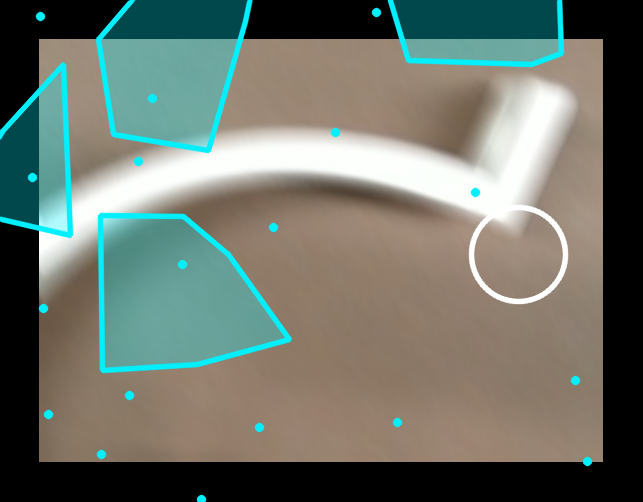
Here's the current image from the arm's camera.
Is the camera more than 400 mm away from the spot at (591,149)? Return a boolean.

False

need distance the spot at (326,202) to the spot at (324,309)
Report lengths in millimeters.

21

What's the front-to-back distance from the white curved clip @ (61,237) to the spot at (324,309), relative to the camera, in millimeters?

27

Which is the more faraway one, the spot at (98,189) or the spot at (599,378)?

spot at (599,378)

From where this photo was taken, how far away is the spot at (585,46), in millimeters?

161

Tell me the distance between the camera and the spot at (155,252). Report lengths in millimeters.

161

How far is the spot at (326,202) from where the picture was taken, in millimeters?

161

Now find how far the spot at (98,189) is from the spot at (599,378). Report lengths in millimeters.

105

